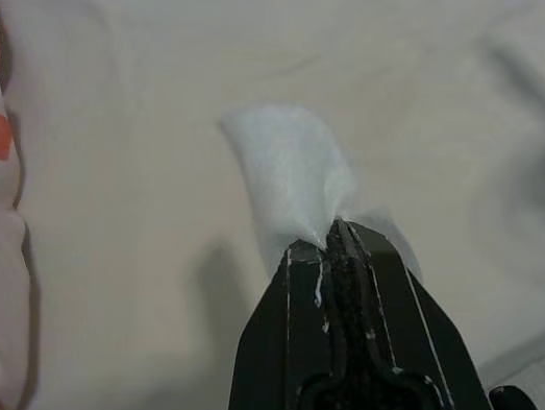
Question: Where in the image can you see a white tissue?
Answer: [286, 173]

